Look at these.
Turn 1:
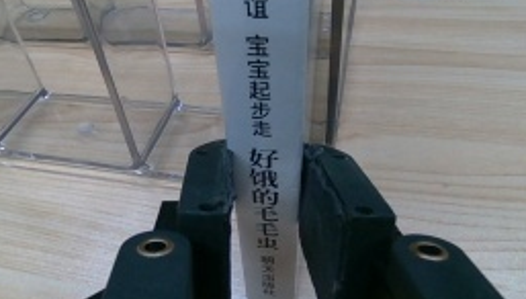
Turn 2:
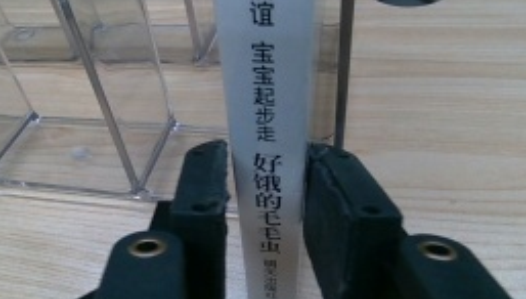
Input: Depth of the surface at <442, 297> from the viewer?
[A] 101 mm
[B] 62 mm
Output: B
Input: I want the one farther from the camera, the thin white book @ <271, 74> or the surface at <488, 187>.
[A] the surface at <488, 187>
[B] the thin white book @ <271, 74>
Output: A
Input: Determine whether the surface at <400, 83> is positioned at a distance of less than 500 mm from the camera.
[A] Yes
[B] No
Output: A
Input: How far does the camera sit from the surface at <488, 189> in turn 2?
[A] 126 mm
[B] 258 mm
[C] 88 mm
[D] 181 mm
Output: D
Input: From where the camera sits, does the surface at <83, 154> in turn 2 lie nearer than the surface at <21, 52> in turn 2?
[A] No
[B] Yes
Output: B
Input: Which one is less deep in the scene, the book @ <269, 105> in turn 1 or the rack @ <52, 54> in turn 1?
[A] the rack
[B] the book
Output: B
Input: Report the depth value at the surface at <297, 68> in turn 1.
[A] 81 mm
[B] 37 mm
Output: A
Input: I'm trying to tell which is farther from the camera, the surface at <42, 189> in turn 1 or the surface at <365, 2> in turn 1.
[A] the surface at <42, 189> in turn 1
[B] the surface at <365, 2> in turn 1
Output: B
